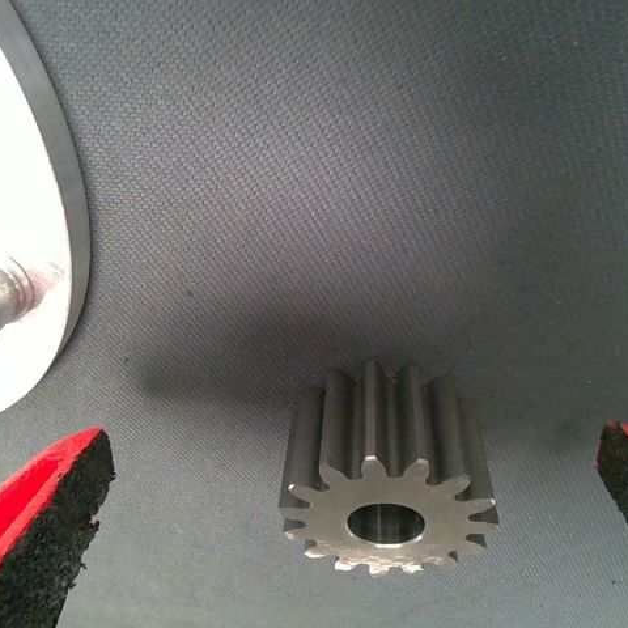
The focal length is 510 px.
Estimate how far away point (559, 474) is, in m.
0.119
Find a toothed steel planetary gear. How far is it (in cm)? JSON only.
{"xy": [389, 487], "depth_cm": 8.8}
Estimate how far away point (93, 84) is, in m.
0.074
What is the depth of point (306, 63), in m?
0.070
